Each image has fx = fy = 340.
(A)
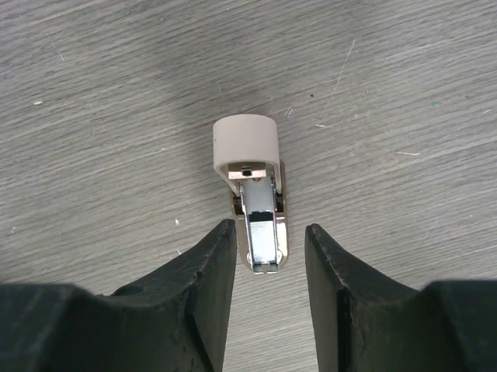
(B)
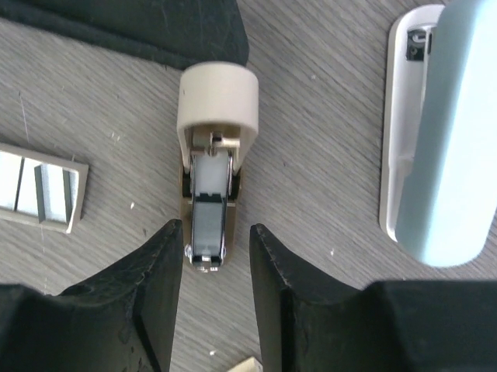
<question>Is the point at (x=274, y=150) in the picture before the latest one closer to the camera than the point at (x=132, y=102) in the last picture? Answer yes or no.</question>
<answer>Yes.</answer>
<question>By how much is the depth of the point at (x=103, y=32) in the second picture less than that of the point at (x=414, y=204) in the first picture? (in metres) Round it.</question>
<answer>0.11 m.</answer>
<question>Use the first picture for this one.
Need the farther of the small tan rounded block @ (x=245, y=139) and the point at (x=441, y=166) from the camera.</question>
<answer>The point at (x=441, y=166).</answer>
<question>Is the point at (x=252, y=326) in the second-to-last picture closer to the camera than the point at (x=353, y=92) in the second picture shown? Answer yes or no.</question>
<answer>No.</answer>
